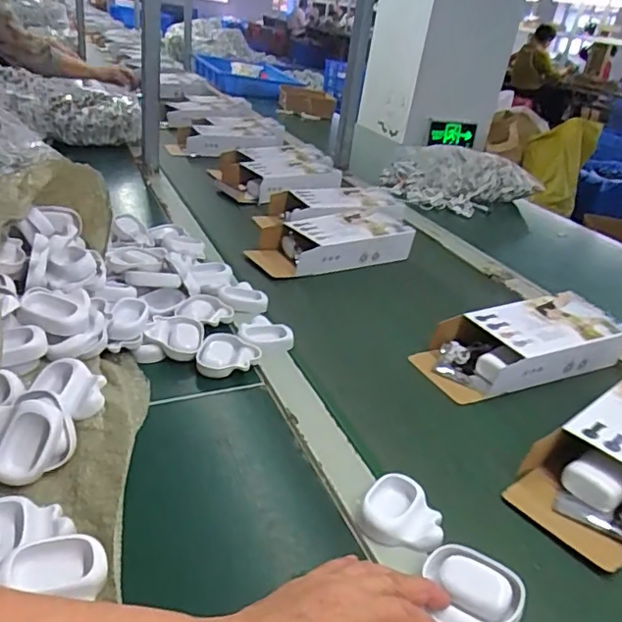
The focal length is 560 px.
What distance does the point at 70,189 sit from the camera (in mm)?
679

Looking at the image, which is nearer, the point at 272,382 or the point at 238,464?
the point at 238,464

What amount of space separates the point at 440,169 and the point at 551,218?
0.259 m

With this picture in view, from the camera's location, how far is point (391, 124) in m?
2.502

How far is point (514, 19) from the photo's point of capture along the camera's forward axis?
2154mm

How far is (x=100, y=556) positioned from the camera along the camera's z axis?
1.153 ft

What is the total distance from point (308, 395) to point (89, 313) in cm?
21.9

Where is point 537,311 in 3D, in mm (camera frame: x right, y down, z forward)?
(260, 1, 641)

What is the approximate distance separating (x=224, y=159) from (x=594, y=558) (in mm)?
959

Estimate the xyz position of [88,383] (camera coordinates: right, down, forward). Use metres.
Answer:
(-0.185, 0.060, 0.464)

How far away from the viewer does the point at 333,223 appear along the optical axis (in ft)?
2.704

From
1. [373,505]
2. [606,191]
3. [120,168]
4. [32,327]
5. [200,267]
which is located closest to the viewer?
[373,505]

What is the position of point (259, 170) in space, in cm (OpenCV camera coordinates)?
(-9.4, -25.7, 101.5)

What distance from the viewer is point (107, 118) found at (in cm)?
113.5

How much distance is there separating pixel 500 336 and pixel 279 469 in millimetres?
284

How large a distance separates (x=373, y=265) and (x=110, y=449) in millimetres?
495

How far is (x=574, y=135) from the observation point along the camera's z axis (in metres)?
2.354

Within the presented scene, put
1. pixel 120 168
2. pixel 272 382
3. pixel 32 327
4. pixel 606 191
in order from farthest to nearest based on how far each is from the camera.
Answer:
pixel 606 191
pixel 120 168
pixel 272 382
pixel 32 327

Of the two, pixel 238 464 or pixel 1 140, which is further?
pixel 1 140

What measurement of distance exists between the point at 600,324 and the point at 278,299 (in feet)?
1.254

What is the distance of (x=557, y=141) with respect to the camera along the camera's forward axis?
238.0 cm

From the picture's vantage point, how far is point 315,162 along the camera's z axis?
110.7 cm

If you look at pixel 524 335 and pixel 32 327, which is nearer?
pixel 32 327
